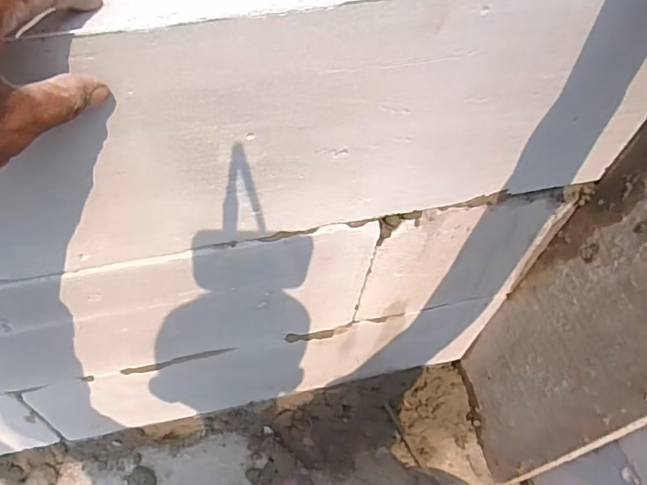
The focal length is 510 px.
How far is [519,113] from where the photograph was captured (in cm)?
39.0

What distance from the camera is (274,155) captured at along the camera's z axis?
347mm

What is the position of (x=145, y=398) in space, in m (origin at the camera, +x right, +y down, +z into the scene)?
(-0.229, 0.199, 0.622)

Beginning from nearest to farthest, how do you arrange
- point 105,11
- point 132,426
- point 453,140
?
point 105,11 < point 453,140 < point 132,426

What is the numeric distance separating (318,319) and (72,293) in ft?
0.885

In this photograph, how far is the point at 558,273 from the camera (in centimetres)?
57.2

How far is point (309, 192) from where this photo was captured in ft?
1.288

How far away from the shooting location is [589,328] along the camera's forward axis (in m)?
0.544

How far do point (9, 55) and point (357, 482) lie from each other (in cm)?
70.0

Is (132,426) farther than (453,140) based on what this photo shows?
Yes

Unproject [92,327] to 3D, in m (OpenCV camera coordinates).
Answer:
(-0.219, 0.080, 0.454)

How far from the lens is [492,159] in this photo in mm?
427

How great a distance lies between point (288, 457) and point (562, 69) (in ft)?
1.940

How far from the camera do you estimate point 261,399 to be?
0.731 meters

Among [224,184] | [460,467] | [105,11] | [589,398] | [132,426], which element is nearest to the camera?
[105,11]

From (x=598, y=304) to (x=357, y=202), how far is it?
0.276 meters

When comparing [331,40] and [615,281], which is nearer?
[331,40]

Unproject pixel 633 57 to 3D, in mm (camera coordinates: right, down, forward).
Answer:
(209, -127, 376)

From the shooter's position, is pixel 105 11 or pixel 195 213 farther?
pixel 195 213

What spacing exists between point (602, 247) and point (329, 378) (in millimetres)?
389

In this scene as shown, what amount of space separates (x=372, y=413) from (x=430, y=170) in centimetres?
48.5

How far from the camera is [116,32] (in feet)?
0.800

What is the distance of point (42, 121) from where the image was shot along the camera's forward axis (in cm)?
21.5
